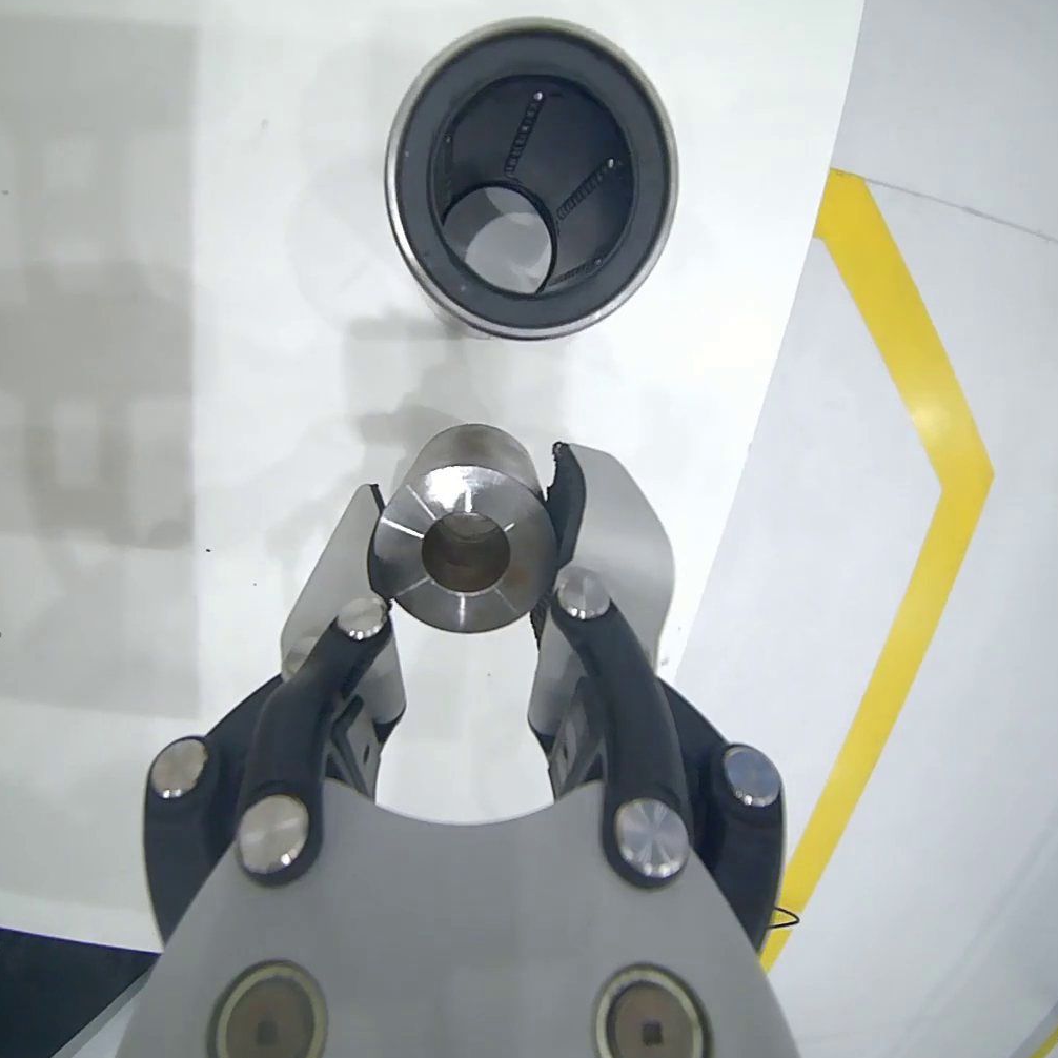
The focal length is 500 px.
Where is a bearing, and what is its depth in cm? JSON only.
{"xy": [526, 318], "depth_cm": 9.1}
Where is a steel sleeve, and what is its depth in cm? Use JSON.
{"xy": [465, 556], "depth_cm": 10.0}
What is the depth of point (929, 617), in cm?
88.5
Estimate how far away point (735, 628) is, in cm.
86.4
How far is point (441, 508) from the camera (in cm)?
9.6
